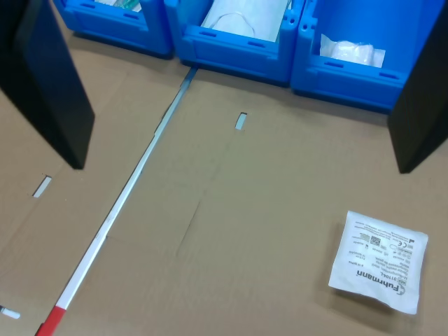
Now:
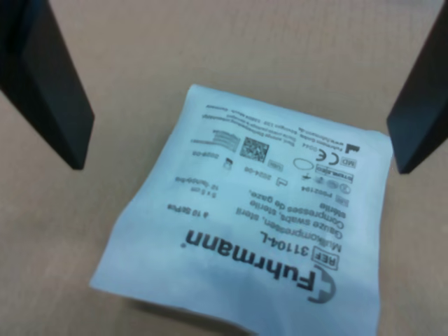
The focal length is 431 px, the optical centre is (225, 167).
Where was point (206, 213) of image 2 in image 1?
[362, 265]
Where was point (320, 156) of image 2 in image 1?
[399, 243]
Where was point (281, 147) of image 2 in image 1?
[385, 240]
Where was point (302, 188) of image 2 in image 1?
[393, 256]
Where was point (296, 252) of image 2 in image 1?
[392, 279]
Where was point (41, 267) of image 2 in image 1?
[300, 278]
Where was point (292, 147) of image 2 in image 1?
[389, 240]
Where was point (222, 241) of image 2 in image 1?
[368, 274]
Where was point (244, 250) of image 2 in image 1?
[375, 277]
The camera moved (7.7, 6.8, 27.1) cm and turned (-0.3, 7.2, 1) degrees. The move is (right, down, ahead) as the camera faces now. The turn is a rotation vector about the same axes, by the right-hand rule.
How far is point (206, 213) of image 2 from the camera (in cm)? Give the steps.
Same point in image 1: (362, 265)
Lens distortion: small
Without the rotation = (362, 265) rotated by (0.3, -7.2, -1) degrees = (306, 258)
Parallax in x = 306 - 206 = 100 px
Pixels from centre = 306 - 225 = 81 px
Depth = (focal length × move right - pixels from centre × move ahead) / parallax = (431 × 7.7 - 81 × 27.1) / 100 = (3318.7 - 2195.1) / 100 = 1123.6 / 100 = 11.2 cm
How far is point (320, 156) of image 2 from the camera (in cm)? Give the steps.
Same point in image 1: (399, 243)
Lens distortion: small
Without the rotation = (399, 243) rotated by (0.3, -7.2, -1) degrees = (340, 235)
Parallax in y = 235 - 156 = 79 px
Pixels from centre = 235 - 167 = 68 px
Depth = (focal length × move down - pixels from centre × move ahead) / parallax = (431 × 6.8 - 68 × 27.1) / 79 = (2930.8 - 1842.8) / 79 = 1088 / 79 = 13.8 cm
